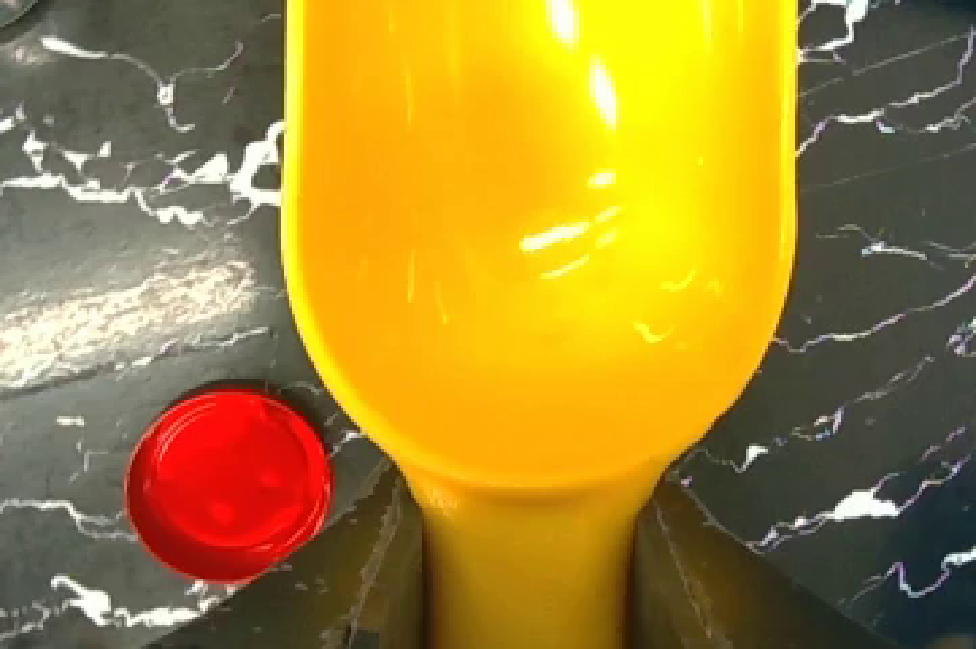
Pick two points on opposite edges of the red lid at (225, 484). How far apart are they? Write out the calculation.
True span ~ 6.6 cm
Edge pixels: (145, 544), (308, 423)
Apparent span = sqrt((308 - 145)**2 + (544 - 423)**2) = 203 px
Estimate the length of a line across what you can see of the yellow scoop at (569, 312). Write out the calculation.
True span ~ 5.3 cm
Edge pixels: (297, 309), (778, 315)
Apparent span = sqrt((778 - 297)**2 + (315 - 309)**2) = 481 px
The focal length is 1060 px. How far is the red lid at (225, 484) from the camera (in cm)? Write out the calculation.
Depth = focal length * true span / apparent span = 1060 * 6.6 / 203 = 34.5 cm
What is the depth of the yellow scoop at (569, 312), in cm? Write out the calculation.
Depth = focal length * true span / apparent span = 1060 * 5.3 / 481 = 11.7 cm
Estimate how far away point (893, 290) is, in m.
0.40
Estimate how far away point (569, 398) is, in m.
0.12
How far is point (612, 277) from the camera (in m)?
0.12
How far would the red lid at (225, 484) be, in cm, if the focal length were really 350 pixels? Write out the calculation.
Depth = focal length * true span / apparent span = 350 * 6.6 / 203 = 11.4 cm
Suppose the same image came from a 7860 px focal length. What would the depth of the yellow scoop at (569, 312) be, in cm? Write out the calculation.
Depth = focal length * true span / apparent span = 7860 * 5.3 / 481 = 86.6 cm
